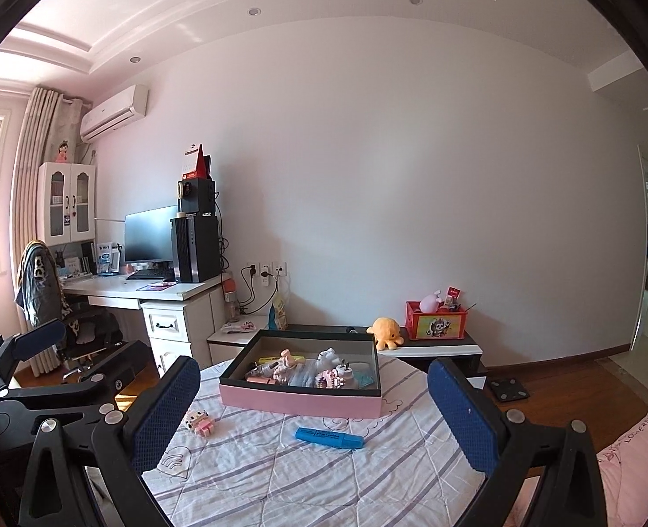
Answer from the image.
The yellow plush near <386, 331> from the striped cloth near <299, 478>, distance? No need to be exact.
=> 111 cm
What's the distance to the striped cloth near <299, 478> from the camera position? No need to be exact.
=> 27 cm
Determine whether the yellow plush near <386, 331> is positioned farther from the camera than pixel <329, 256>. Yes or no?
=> No
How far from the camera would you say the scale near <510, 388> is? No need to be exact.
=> 136 cm
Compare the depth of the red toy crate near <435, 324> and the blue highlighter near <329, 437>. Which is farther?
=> The red toy crate
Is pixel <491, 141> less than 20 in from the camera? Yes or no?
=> No
